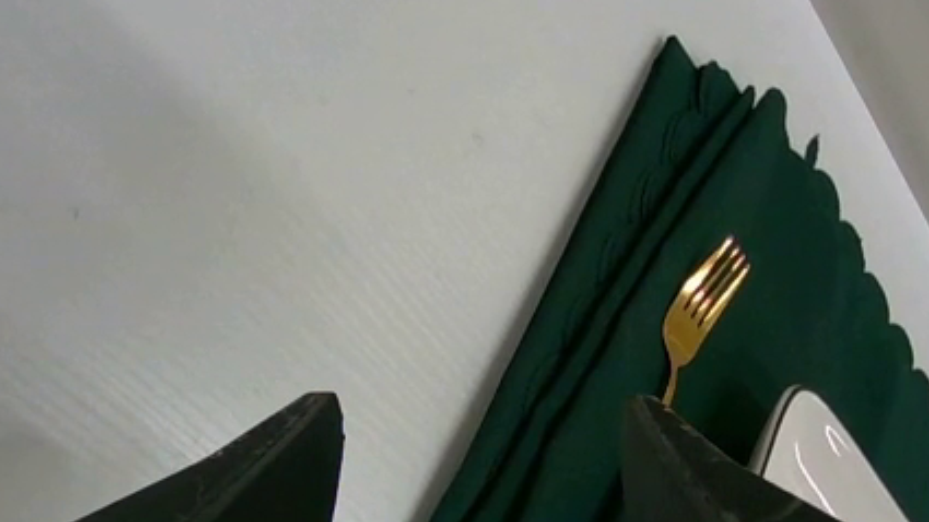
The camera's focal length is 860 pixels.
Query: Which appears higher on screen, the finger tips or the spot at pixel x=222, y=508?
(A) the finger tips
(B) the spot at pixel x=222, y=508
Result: A
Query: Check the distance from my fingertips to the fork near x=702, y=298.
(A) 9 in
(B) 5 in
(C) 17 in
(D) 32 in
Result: A
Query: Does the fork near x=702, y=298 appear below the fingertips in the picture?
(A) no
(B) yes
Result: A
